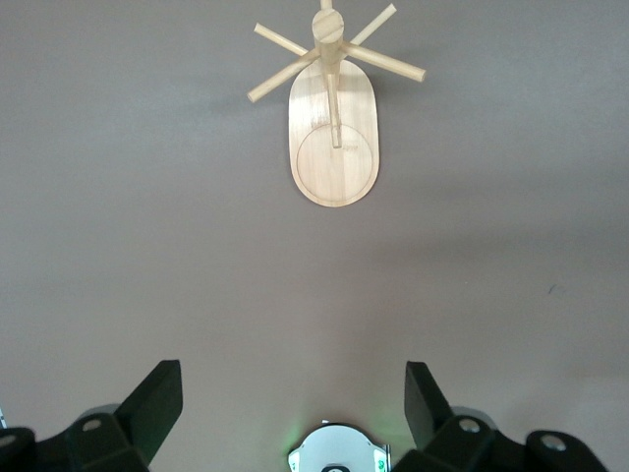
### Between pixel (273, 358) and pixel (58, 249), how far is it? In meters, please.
Around 0.420 meters

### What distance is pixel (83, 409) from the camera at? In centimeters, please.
Around 73.4 centimeters

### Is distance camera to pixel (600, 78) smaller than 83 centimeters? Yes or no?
Yes

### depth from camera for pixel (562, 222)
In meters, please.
Around 0.610 meters

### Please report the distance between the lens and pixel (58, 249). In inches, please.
Around 25.7 inches

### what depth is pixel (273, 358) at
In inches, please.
Around 27.2 inches

